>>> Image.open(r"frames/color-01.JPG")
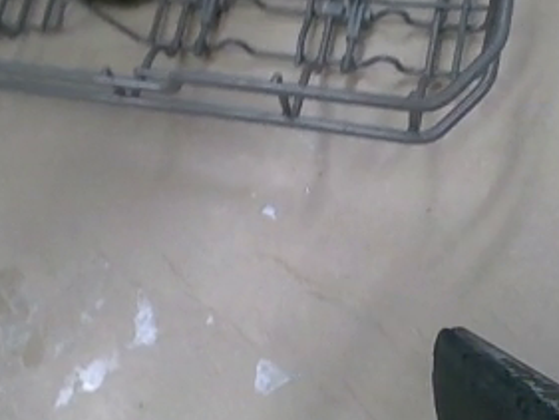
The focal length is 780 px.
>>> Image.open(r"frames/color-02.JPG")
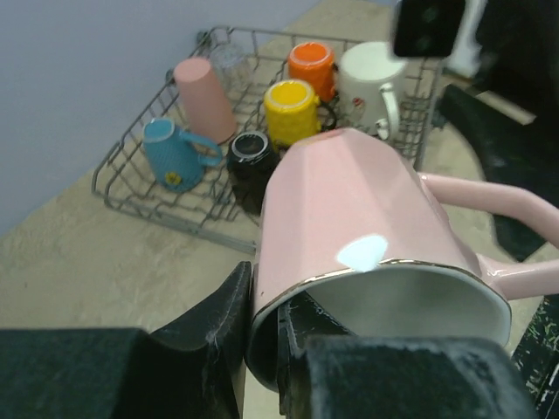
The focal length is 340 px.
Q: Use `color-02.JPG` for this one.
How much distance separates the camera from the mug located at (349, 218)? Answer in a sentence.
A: The distance between the lens and the mug located at (349, 218) is 10.5 centimetres.
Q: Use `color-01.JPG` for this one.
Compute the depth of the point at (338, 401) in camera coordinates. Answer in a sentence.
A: From the lens, the point at (338, 401) is about 37.3 centimetres away.
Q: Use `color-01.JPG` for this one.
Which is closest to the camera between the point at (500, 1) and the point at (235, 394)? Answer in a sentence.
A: Depth-wise, of the point at (500, 1) and the point at (235, 394), the nearer is the point at (500, 1).
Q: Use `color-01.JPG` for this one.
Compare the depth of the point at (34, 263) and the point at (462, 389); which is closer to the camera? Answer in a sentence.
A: Weighing the point at (34, 263) against the point at (462, 389) for camera distance, the nearer is the point at (462, 389).
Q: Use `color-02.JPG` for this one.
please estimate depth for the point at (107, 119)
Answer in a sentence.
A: The z-distance from the camera to the point at (107, 119) is 62.2 centimetres.
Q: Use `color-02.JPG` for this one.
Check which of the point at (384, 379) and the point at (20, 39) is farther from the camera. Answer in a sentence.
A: Out of the point at (384, 379) and the point at (20, 39), the one further from the camera is the point at (20, 39).
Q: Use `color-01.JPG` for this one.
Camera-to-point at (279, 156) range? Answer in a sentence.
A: From the look of it, the point at (279, 156) is 41.6 centimetres from the camera.
